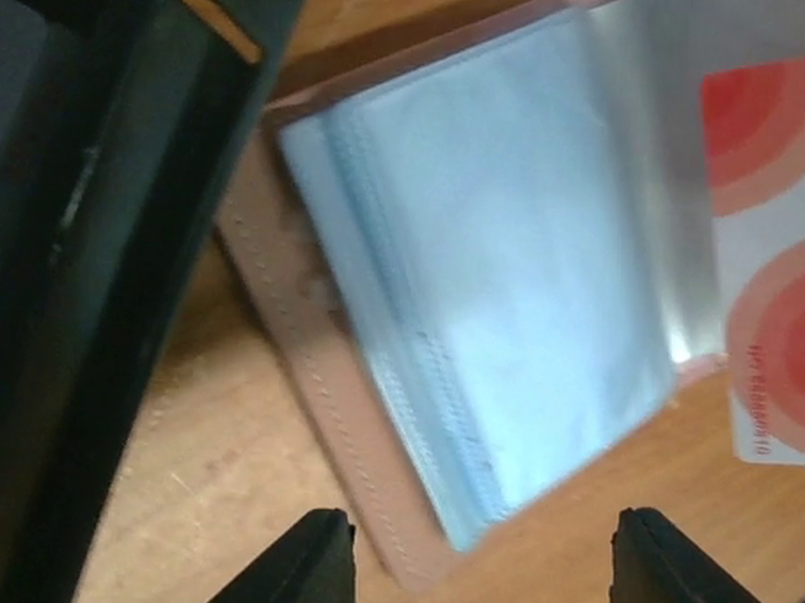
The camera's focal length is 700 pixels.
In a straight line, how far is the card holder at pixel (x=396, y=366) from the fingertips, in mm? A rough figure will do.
46

